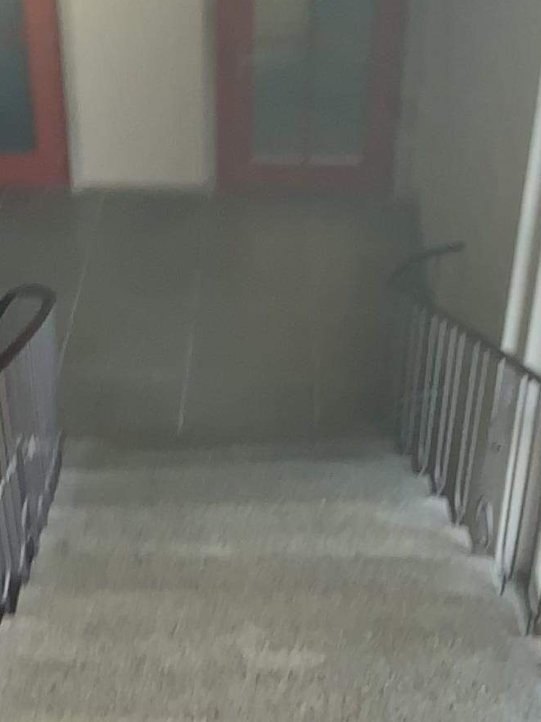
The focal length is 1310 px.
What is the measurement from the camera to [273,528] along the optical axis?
492 cm

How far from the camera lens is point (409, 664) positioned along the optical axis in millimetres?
3876

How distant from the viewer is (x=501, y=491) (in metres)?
4.62

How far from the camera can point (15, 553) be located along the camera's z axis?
440 centimetres

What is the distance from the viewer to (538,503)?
13.5ft

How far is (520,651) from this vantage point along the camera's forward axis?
4.01 m
